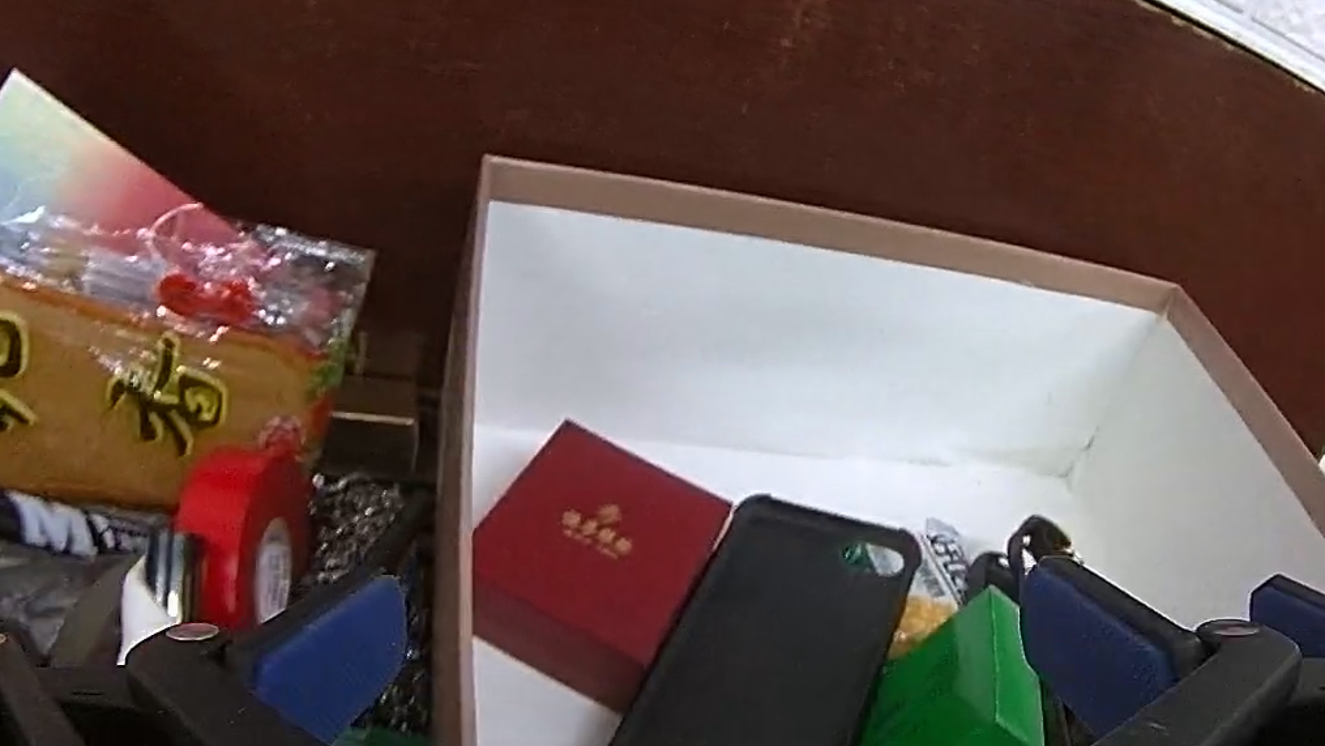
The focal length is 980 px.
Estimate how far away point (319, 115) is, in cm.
30.5
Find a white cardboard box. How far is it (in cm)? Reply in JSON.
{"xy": [890, 374], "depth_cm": 40.4}
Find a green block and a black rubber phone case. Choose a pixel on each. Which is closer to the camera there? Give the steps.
Green block: pixel (956, 710), depth ≈ 25.0 cm
Black rubber phone case: pixel (739, 733), depth ≈ 27.8 cm
Compare the depths: 25.0 < 27.8
Answer: green block
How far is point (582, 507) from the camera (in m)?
0.321
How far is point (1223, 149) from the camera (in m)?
0.384
